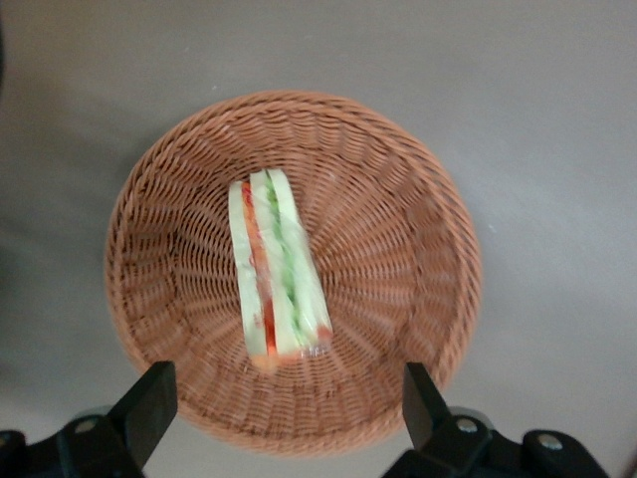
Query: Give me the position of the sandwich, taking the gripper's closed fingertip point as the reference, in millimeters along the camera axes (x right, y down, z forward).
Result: [-19, -35, 93]
